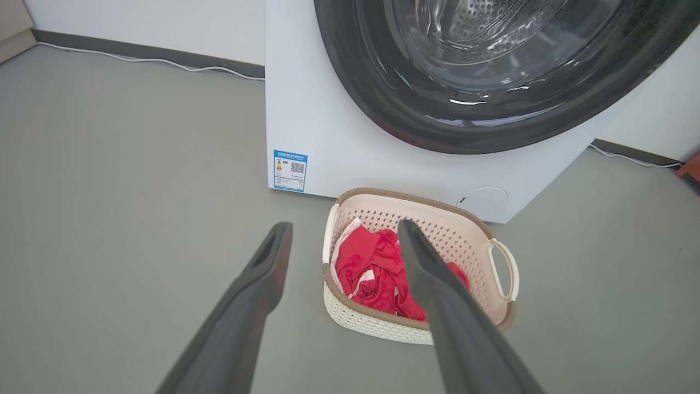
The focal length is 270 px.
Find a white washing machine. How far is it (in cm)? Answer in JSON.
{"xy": [441, 99], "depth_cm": 41.0}
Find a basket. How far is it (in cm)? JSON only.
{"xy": [460, 237], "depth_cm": 50.8}
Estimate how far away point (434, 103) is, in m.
0.410
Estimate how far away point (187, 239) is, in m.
0.475
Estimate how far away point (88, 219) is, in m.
0.447
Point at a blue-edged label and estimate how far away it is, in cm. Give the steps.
Position in the image: (287, 162)
Opposite edges: (273, 169), (305, 173)
Size in the image = √((305 − 273)² + (173 − 169)²) = 32 px
Physical size ≈ 6.6 cm
Distance = focal length × physical size ÷ size in the image = 270 × 6.6 ÷ 32 = 55.7 cm
